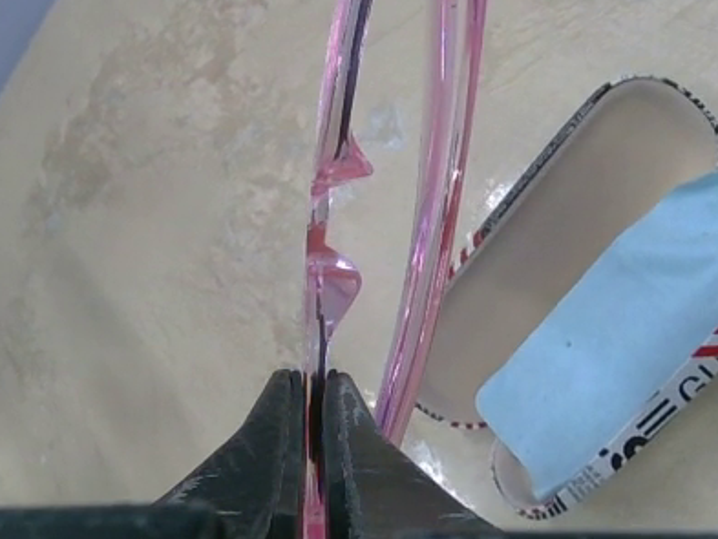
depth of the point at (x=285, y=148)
Approximately 41.8 cm.
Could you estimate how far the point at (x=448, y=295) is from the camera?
Approximately 29.4 cm.
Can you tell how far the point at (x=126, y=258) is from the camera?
Approximately 46.9 cm.
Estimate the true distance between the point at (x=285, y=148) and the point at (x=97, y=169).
Approximately 16.9 cm.
